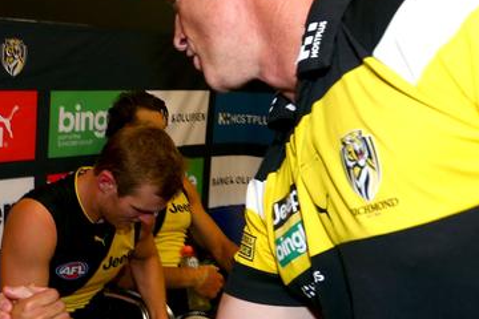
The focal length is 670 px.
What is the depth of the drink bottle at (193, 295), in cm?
325.2
